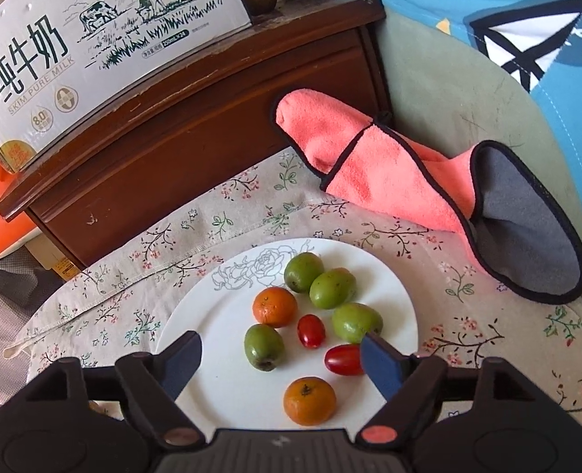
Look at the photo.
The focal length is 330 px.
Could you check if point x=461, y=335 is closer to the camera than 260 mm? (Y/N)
Y
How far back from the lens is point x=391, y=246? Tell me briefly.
Maybe 281 mm.
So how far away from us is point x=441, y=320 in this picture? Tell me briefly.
Looks like 217 mm.
